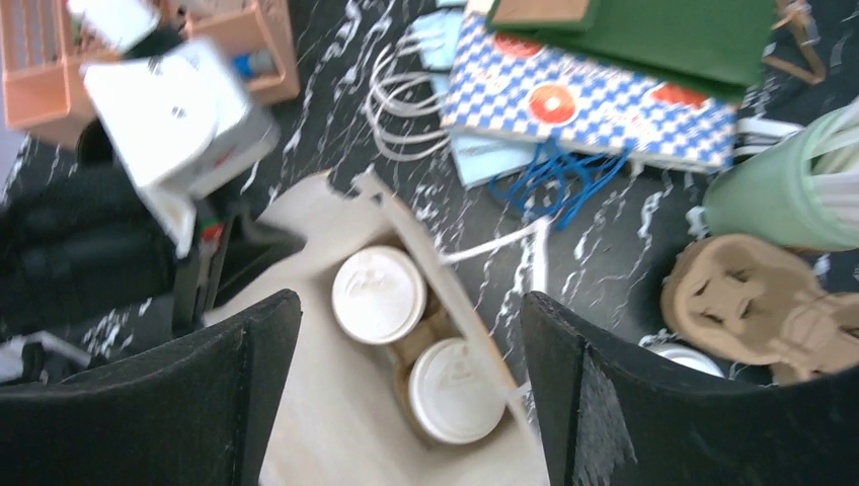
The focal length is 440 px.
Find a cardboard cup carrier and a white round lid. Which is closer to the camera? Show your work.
Cardboard cup carrier: pixel (389, 367), depth ≈ 46.2 cm
White round lid: pixel (380, 288), depth ≈ 39.2 cm
Compare the depths: 39.2 < 46.2
Closer to the camera: white round lid
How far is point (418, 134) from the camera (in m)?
0.529
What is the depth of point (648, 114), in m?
0.425
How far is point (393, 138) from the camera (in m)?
0.530
